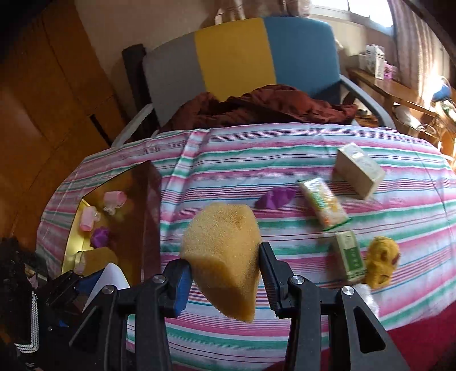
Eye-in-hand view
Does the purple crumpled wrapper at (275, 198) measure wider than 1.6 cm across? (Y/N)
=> Y.
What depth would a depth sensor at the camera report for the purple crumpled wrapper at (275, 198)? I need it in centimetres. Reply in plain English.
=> The distance from the camera to the purple crumpled wrapper at (275, 198) is 25.8 cm.
